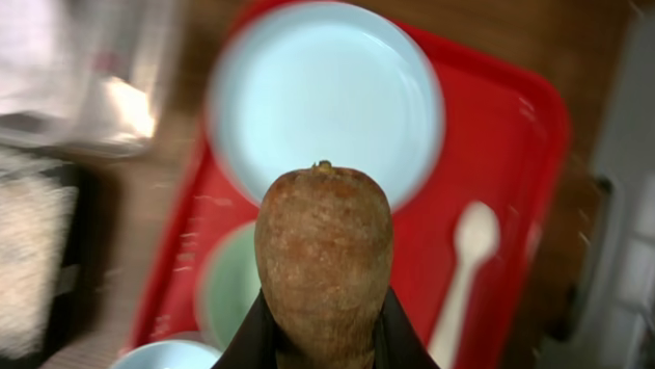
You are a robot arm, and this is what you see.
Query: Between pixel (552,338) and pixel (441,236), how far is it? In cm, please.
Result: About 13.6 cm.
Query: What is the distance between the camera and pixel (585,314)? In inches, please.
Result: Pixel (585,314) sits about 10.6 in away.
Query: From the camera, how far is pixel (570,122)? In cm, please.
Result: I'd estimate 30.9 cm.
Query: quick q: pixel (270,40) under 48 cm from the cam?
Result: Yes.
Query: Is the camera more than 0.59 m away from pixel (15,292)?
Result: No.
